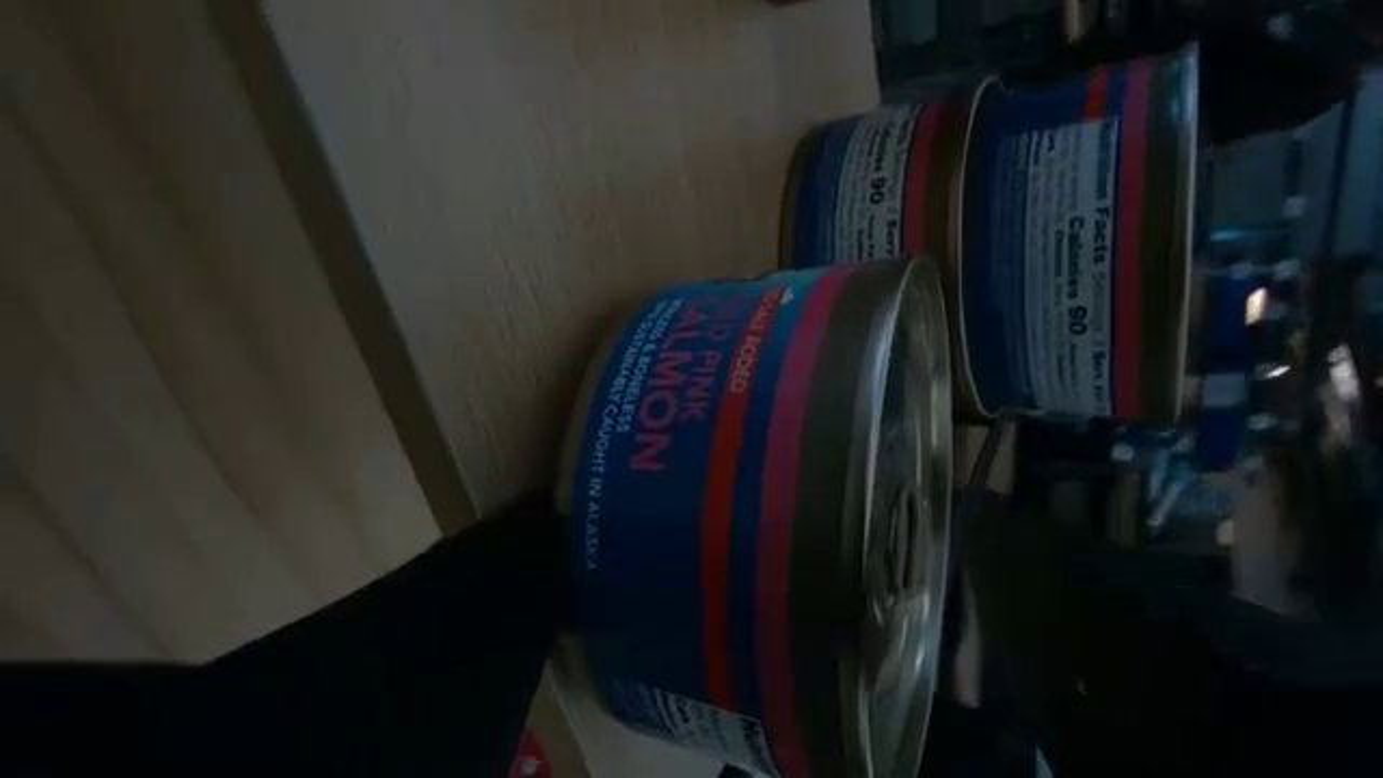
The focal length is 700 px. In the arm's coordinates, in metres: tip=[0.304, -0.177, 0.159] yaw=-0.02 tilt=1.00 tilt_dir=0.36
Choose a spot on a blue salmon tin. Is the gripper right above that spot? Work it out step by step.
Blue salmon tin: pixel (755, 508)
Spot straight below the gripper: (257, 440)
Error right in the picture ≈ -0.022 m (measured in the arm's xy plane; from this camera angle, the point appears right of the landing spot)
Error up in the picture ≈ 0.007 m (measured in the arm's xy plane; from this camera angle, the point appears below the landing spot)
Picture right, in the arm's axes = (cos(yaw), sin(yaw)) = (cos(-0.02), sin(-0.02)) = (1.000, -0.020)
Picture up, in the arm's axes = (-sin(yaw), cos(yaw)) = (0.020, 1.000)
Move = error right × picture right + error up × picture up = -0.022 × (1.000, -0.020) + 0.007 × (0.020, 1.000) = (-0.022, 0.007) m
Goal = tip + move = (0.304, -0.177) + (-0.022, 0.007) = (0.282, -0.170) m
Distance to move = √((-0.022)² + 0.007²) = 0.023 m
Lined up (within 0.02 m)? 0.023 ≥ 0.02, so no
